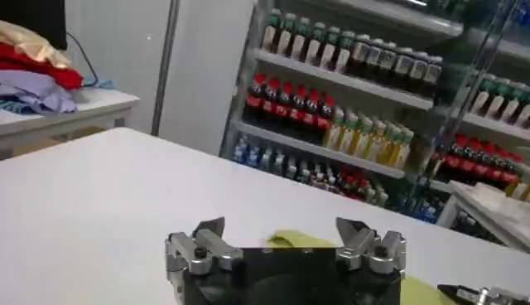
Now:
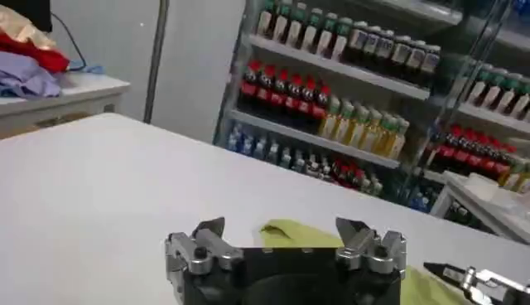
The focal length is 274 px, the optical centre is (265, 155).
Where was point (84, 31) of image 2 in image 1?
[95, 48]
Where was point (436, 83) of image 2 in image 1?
[439, 93]
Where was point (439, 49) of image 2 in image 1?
[441, 60]
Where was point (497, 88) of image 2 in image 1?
[500, 97]
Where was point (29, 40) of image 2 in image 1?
[47, 60]
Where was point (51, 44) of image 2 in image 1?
[67, 62]
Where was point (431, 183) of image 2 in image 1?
[437, 193]
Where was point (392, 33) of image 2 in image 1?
[394, 45]
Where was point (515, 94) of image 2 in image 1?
[519, 103]
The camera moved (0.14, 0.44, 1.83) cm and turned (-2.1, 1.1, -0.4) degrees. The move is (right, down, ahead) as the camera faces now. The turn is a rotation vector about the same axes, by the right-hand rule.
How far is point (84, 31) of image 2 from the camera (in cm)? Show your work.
Match in image 1: (95, 48)
Lens distortion: small
Corrected for the turn = (95, 48) rotated by (2.1, -1.1, 0.4) degrees = (86, 34)
Parallax in y = 34 - 31 = 3 px, too small to triangulate
Estimated depth: about 189.1 cm
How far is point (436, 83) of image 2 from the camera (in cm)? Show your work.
Match in image 1: (439, 93)
Lens distortion: small
Corrected for the turn = (439, 93) rotated by (2.1, -1.1, 0.4) degrees = (434, 84)
Parallax in x = 434 - 436 = -2 px, too small to triangulate
Estimated depth: about 127.9 cm
